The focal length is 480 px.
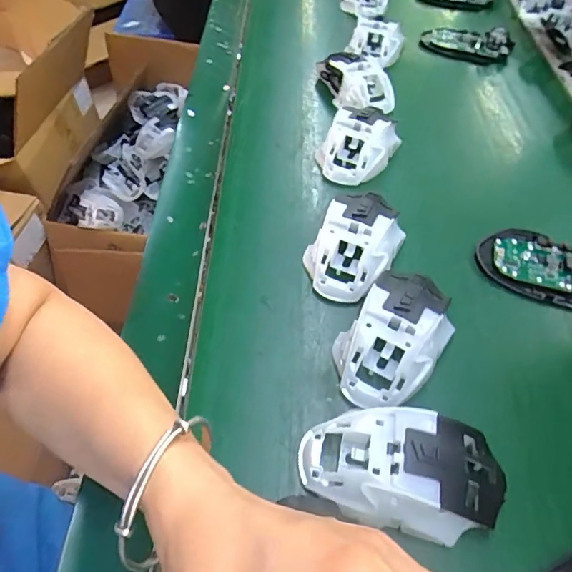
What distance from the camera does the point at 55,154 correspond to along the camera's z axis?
1111 mm

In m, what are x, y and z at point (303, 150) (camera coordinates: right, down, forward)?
(0.018, -0.140, 0.493)

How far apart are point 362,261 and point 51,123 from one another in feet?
3.176

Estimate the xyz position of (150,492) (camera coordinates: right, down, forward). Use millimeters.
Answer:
(-55, 85, 195)

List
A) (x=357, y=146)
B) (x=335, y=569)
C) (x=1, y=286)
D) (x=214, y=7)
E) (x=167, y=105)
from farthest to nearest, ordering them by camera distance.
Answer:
(x=167, y=105), (x=214, y=7), (x=357, y=146), (x=1, y=286), (x=335, y=569)

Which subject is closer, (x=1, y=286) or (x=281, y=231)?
(x=1, y=286)

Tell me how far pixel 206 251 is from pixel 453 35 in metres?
0.495

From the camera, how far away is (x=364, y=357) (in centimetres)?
32.4

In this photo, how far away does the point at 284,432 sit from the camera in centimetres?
30.9

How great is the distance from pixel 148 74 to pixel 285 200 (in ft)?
2.400

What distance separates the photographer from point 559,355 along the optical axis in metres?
0.378

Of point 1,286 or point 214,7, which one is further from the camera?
point 214,7

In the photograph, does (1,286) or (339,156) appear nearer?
(1,286)

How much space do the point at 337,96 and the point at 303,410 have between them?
0.375 m

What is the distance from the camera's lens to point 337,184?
45.9cm

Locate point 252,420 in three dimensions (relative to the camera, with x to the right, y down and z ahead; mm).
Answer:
(-23, 90, 320)

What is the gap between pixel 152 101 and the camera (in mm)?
1002

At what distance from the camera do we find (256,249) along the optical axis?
42.5 cm

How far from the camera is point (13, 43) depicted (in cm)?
192.3

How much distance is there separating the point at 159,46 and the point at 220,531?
1.025m

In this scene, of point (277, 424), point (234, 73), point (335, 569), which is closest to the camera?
point (335, 569)

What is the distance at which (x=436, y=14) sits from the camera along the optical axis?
72.3 cm

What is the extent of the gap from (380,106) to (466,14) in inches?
12.81
